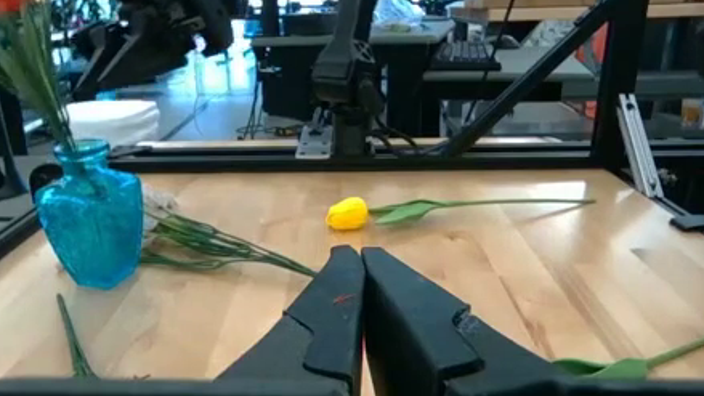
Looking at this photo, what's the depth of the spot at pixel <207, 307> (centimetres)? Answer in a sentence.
The range from the camera to the spot at pixel <207, 307> is 43.1 centimeters.
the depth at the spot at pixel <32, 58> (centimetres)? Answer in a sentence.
The spot at pixel <32, 58> sits 37.9 centimeters from the camera.
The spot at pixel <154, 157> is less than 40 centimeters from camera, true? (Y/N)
N
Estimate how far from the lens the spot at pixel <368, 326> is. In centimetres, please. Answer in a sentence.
The spot at pixel <368, 326> sits 9.6 centimeters from the camera.
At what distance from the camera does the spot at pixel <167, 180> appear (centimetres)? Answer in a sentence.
The spot at pixel <167, 180> is at a depth of 72.9 centimeters.
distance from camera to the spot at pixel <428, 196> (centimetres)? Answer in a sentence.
The spot at pixel <428, 196> appears at a camera distance of 66.8 centimeters.
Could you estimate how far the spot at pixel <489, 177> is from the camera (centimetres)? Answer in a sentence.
The spot at pixel <489, 177> sits 73.1 centimeters from the camera.
